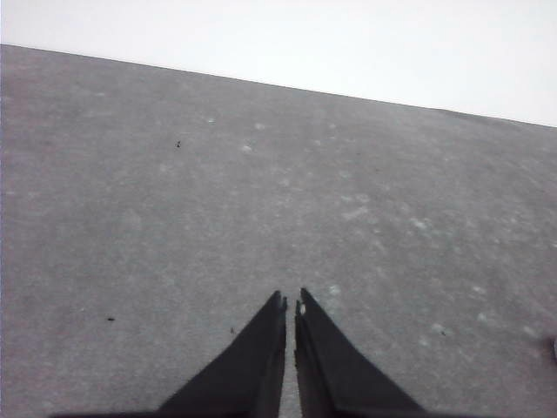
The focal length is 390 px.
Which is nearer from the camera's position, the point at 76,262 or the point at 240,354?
the point at 240,354

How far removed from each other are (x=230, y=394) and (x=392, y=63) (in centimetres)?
73.0

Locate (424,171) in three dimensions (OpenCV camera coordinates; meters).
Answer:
(0.175, -0.049, 0.517)

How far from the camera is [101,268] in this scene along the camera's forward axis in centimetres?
27.5

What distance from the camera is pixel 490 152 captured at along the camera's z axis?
617mm

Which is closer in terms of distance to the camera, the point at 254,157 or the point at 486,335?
the point at 486,335

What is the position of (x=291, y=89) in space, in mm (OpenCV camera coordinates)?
(3, -214, 713)

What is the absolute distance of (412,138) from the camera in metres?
0.609

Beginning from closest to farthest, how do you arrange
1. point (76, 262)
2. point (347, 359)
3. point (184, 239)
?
1. point (347, 359)
2. point (76, 262)
3. point (184, 239)

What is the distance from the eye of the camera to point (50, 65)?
58.8 cm

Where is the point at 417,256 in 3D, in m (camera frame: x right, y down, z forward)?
(0.114, 0.043, 0.355)

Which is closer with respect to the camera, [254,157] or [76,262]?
[76,262]

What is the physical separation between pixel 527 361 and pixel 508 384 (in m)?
0.031

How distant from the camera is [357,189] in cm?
44.1

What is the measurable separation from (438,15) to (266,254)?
22.58 inches

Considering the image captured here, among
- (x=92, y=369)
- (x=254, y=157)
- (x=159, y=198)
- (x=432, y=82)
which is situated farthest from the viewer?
(x=432, y=82)

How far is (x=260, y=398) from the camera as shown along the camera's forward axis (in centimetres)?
7.2

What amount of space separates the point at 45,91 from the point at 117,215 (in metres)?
0.292

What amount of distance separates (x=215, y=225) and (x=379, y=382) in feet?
0.899

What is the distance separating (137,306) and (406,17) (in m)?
0.638

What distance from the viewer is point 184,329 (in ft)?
0.805

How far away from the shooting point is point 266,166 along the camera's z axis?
447mm

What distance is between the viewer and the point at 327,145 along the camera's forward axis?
527mm
